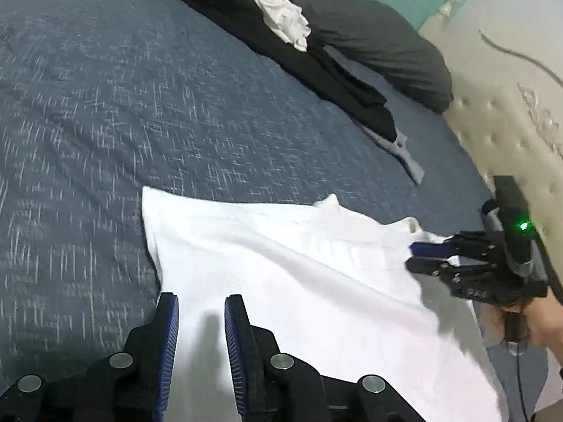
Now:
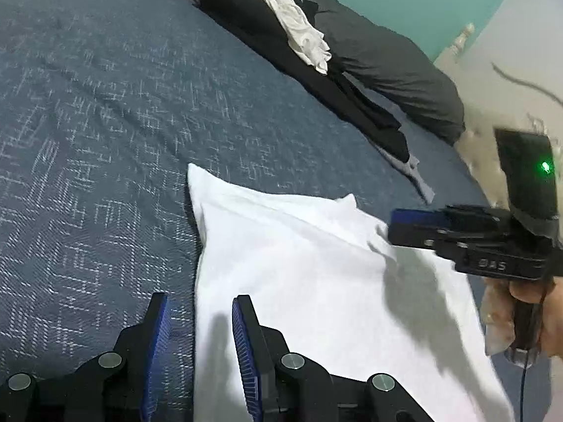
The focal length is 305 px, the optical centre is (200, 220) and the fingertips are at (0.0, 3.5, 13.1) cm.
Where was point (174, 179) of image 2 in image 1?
[133, 207]
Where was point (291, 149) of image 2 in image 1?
[267, 145]
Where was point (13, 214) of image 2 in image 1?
out of view
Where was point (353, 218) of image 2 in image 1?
[336, 221]
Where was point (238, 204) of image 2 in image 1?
[204, 229]
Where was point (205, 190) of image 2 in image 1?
[162, 218]
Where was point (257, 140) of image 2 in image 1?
[228, 141]
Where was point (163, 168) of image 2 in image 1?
[121, 195]
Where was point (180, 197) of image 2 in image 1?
[139, 228]
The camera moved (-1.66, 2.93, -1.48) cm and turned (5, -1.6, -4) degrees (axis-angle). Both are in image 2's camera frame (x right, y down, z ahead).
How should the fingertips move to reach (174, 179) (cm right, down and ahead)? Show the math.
Match in image 1: (133, 207)
Lens distortion: small
With the camera's turn undone = (133, 207) rotated by (-5, 1.6, 4) degrees = (142, 229)
Parallax in y = 229 - 179 = 50 px
Pixels from centre = 229 - 220 = 9 px
Depth = (focal length * move down - pixels from centre * move ahead) / parallax = (305 * 2.93 - 9 * (-1.48)) / 50 = (893.65 - (-13.32)) / 50 = 906.97 / 50 = 18.1 cm
Right of the camera = (x - centre x) * depth / focal length = (174 - 200) * 18.1 / 305 = -1.5 cm
Down from the camera = (y - centre y) * depth / focal length = (179 - 220) * 18.1 / 305 = -2.4 cm
Offset = (right, down, depth) - fingertips = (-1.5, -2.4, 18.1) - (0.0, 3.5, 13.1) = (-1.5, -5.9, 5.0) cm
Would the fingertips close on that exact spot? no
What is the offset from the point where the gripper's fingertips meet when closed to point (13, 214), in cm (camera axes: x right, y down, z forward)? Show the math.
Match in image 1: out of view, so can't triangulate
Depth: about 12.2 cm
Right of the camera: about -8.7 cm
Down from the camera: about -0.3 cm
Offset = (right, down, depth) - fingertips = (-8.7, -0.3, 12.2) - (0.0, 3.5, 13.1) = (-8.7, -3.8, -0.9) cm
Would the fingertips close on that exact spot? no
